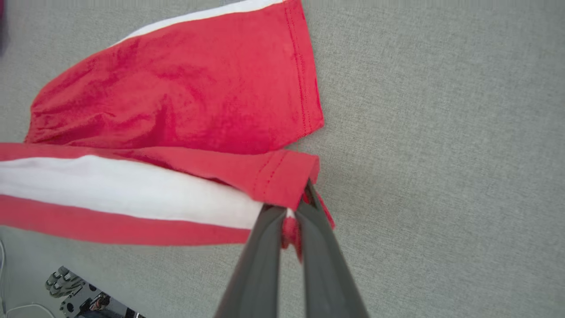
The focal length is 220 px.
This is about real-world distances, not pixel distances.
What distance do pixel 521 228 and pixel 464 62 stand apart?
152mm

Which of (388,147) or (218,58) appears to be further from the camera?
(218,58)

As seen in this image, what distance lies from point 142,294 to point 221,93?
230mm

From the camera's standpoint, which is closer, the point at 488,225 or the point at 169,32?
the point at 488,225

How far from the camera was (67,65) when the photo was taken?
244mm

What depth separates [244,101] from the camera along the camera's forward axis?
21.3 cm

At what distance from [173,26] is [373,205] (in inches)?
10.59

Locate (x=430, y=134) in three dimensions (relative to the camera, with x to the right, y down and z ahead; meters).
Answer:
(0.129, -0.022, 0.189)

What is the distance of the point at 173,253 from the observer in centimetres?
21.9

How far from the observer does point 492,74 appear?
0.613ft

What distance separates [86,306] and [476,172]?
0.435 m

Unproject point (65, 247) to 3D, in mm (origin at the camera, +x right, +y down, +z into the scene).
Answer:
(-258, 105, 247)

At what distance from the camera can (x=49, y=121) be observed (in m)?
0.232

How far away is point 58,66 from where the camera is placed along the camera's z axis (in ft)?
0.810

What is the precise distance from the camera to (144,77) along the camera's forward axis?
228mm

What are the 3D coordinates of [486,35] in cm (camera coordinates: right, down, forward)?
(18.7, -11.4, 19.1)

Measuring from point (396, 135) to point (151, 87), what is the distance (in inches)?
9.72

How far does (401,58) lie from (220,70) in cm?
17.2

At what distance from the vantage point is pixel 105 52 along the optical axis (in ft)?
0.753

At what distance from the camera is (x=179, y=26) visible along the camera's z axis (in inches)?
8.83

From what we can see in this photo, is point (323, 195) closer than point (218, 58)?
Yes
